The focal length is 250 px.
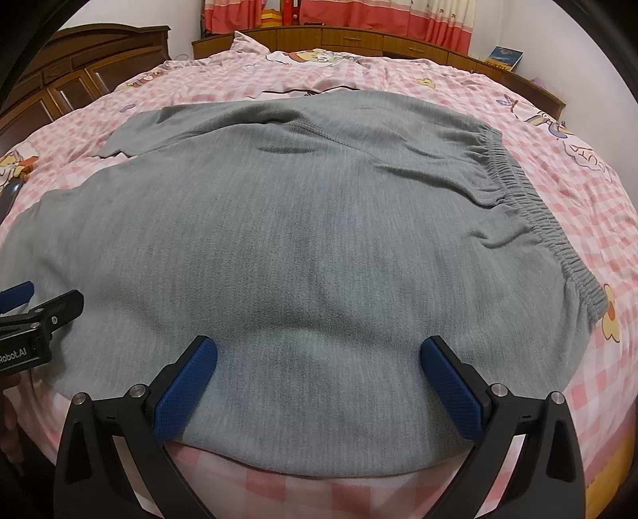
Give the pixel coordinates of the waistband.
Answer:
[530, 200]

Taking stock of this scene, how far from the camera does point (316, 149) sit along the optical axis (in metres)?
0.144

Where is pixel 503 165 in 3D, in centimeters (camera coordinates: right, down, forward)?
(18.9, -10.6, 18.3)

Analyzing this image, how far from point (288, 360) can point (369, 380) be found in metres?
0.034

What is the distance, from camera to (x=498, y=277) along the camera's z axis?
0.379ft

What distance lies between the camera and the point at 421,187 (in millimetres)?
154

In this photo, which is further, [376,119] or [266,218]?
[376,119]

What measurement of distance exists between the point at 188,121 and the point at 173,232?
0.859 ft

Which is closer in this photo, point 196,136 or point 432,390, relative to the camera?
point 432,390

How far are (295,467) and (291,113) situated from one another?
0.205 meters

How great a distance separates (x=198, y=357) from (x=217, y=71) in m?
0.793

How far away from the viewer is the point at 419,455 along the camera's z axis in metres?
0.073

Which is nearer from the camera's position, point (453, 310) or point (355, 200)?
point (453, 310)

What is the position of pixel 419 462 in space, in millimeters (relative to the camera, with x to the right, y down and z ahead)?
(42, 81, 72)

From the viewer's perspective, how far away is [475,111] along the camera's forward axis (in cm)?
32.3

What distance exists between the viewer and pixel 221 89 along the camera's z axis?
34.3 centimetres

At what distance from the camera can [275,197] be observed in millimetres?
121

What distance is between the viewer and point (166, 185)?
12.2 cm

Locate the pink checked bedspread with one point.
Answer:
(578,168)
